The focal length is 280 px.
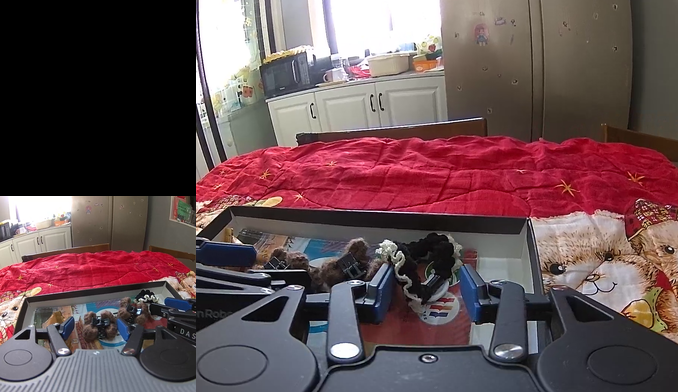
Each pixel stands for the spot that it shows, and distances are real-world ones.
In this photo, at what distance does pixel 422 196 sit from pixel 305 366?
28.4 cm

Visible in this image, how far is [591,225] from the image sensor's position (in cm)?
23.9

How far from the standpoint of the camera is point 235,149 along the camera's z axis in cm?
161.9

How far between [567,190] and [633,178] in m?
0.12

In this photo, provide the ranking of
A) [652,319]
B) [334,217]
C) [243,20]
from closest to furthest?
[652,319] → [334,217] → [243,20]

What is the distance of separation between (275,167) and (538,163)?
43.9 cm

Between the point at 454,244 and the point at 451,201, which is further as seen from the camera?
the point at 451,201

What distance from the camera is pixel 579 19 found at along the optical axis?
937 millimetres

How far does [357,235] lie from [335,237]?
2.4 cm

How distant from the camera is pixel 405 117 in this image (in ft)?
5.47

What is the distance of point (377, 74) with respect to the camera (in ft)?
5.38

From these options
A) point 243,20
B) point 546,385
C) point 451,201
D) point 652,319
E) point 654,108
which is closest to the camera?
point 546,385

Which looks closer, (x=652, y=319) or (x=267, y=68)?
(x=652, y=319)

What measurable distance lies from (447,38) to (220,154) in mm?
1585

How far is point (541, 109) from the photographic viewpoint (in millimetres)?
1178

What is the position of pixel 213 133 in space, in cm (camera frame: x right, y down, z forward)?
(-146.2, -42.0, 136.3)

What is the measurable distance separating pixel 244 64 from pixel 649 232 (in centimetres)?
242.0

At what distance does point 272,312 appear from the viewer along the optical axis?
7.0 centimetres

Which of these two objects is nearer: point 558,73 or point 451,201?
point 451,201

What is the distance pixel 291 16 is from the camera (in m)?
1.72

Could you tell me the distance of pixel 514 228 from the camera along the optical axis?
0.694 feet

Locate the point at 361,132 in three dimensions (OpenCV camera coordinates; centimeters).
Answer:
(-18.0, -15.2, 63.8)

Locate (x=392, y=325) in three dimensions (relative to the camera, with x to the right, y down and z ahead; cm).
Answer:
(-2.9, 8.6, 17.0)
